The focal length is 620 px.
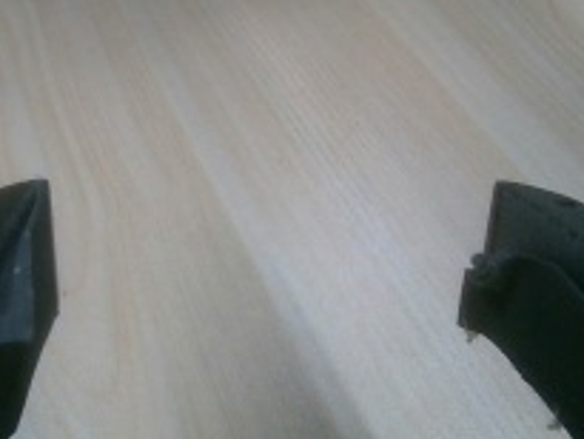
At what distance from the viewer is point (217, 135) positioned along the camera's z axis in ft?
0.63

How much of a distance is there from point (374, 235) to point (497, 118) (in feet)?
0.19

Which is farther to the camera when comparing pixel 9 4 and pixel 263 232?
pixel 9 4

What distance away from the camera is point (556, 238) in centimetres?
8.8

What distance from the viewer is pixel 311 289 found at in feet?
0.55

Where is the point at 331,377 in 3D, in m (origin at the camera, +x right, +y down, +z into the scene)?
(0.009, 0.038, 0.155)

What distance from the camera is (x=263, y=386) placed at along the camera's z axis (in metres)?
0.15

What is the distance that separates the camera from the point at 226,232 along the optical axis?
174 millimetres

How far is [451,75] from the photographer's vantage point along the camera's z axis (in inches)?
8.10

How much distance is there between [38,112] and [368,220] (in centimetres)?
11.2

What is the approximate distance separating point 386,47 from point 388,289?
89 mm

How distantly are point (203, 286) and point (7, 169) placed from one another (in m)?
0.07

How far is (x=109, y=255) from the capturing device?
169mm

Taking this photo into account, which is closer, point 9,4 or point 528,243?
point 528,243

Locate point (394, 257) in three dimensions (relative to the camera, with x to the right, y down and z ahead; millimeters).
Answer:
(27, 10, 172)

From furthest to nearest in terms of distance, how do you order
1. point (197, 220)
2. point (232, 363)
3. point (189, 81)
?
point (189, 81) → point (197, 220) → point (232, 363)

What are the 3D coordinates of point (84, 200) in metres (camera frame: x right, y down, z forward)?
(-0.062, -0.005, 0.178)

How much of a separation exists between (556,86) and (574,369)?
0.466ft

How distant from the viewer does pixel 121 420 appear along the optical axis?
148mm

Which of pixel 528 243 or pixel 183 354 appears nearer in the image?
pixel 528 243

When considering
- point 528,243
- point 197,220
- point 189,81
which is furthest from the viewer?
point 189,81

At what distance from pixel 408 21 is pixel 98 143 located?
11.5cm

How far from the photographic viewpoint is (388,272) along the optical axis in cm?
17.0
